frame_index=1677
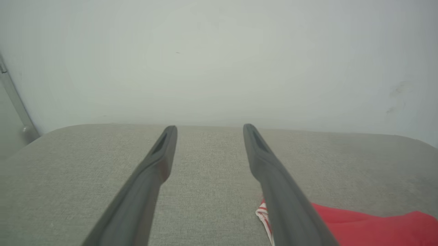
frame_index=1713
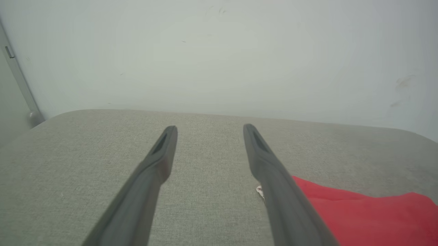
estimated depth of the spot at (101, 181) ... 23.3 cm
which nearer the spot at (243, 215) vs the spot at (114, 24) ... The spot at (243, 215)
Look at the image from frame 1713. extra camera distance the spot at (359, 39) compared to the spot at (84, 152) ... 25.4 cm
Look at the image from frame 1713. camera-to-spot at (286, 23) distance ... 50.6 cm
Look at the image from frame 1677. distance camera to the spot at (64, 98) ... 56.5 cm
